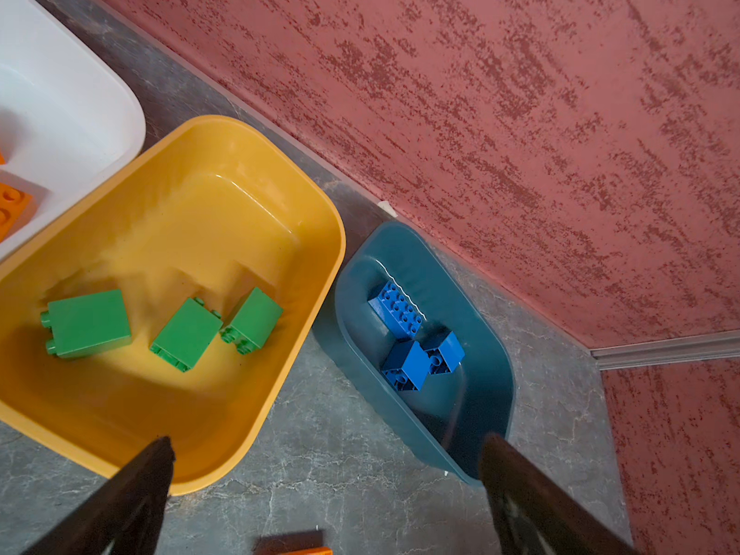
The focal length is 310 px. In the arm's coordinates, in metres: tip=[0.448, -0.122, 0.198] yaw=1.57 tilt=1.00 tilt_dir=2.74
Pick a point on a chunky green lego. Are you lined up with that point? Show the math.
Chunky green lego: pixel (87, 320)
Going straight down, the gripper lands at: (203, 440)
Gap right in the picture ~ -0.082 m
Gap up in the picture ~ 0.066 m
Picture right, in the arm's axes = (cos(yaw), sin(yaw)) = (cos(1.57), sin(1.57)) = (0.001, 1.000)
Picture up, in the arm's axes = (-sin(yaw), cos(yaw)) = (-1.000, 0.001)
Move = gap right * picture right + gap up * picture up = -0.082 * (0.001, 1.000) + 0.066 * (-1.000, 0.001) = (-0.066, -0.082) m
Goal = tip + move = (0.448, -0.122) + (-0.066, -0.082) = (0.382, -0.204) m
Distance to move = sqrt((-0.066)**2 + (-0.082)**2) = 0.105 m
Lined up (within 0.02 m)? 0.105 >= 0.02, so no
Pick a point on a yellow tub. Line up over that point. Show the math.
Yellow tub: pixel (211, 220)
Going straight down, the gripper lands at: (203, 440)
Gap right in the picture ~ -0.015 m, after correcting for the viewing angle (in raw pixels, the point is right of the landing spot)
Gap up in the picture ~ 0.173 m
Picture right, in the arm's axes = (cos(yaw), sin(yaw)) = (cos(1.57), sin(1.57)) = (0.001, 1.000)
Picture up, in the arm's axes = (-sin(yaw), cos(yaw)) = (-1.000, 0.001)
Move = gap right * picture right + gap up * picture up = -0.015 * (0.001, 1.000) + 0.173 * (-1.000, 0.001) = (-0.173, -0.015) m
Goal = tip + move = (0.448, -0.122) + (-0.173, -0.015) = (0.275, -0.137) m
Distance to move = sqrt((-0.173)**2 + (-0.015)**2) = 0.174 m
Lined up before moving (within 0.02 m)? 0.174 >= 0.02, so no
